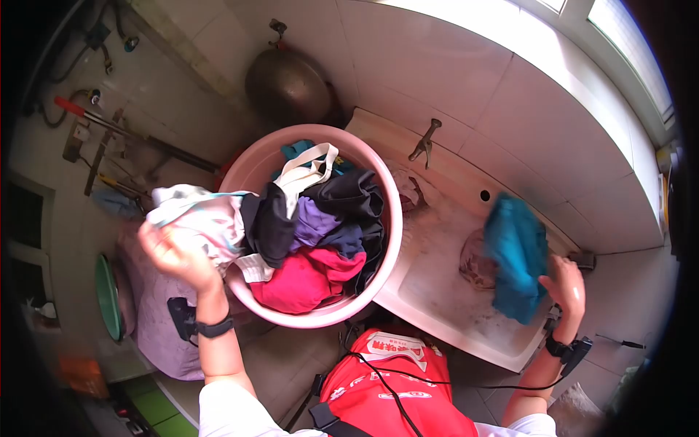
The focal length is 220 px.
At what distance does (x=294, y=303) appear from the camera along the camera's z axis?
404 mm

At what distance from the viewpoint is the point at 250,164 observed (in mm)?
524

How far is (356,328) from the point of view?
2.708 feet

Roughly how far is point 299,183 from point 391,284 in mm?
384

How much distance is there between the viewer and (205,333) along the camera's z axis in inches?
9.38

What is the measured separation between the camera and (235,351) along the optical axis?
0.291 m

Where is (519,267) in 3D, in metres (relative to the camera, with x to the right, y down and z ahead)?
(0.358, 0.128, 0.346)

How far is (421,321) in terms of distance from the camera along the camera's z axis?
1.839 ft

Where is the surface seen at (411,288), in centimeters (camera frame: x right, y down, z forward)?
(20.6, 26.7, 65.7)

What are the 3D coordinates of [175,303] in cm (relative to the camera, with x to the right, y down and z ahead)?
(-25.3, 14.6, 23.3)

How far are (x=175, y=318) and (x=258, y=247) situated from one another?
0.220m

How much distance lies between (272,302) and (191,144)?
0.824 meters

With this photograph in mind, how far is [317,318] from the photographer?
1.346ft

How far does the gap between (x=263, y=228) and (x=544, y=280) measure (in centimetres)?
56.6

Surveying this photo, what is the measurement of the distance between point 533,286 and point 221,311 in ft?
2.035

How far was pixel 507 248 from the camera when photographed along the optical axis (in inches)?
13.85

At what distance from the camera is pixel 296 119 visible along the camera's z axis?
27.57 inches
